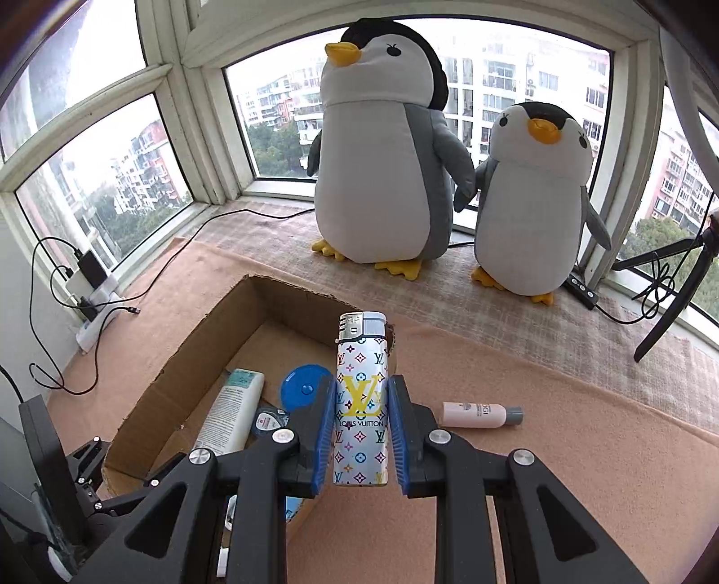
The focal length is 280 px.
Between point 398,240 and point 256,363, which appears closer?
point 256,363

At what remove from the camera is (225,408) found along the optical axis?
20.5 centimetres

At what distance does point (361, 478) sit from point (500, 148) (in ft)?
0.901

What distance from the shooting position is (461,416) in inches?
7.67

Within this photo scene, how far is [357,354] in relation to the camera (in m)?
0.119

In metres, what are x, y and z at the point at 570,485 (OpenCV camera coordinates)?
(0.177, 0.147, 0.149)

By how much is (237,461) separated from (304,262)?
1.056ft

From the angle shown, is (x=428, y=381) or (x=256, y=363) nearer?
(x=428, y=381)

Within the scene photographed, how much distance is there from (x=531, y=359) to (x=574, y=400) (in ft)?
0.212

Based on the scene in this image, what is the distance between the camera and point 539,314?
26.8cm

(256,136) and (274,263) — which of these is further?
(256,136)

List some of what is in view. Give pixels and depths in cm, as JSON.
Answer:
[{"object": "patterned lighter", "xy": [360, 405], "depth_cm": 10.5}, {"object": "cardboard box", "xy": [180, 372], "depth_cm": 21.6}, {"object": "small pink bottle", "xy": [480, 413], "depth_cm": 19.3}]

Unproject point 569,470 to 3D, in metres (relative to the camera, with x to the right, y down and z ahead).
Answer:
(0.179, 0.136, 0.158)

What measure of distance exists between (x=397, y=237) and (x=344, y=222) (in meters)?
0.063

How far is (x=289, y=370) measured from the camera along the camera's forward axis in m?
0.254

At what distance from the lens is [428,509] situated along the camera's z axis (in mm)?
167

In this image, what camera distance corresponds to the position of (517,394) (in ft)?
0.706

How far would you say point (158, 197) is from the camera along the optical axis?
0.453 meters
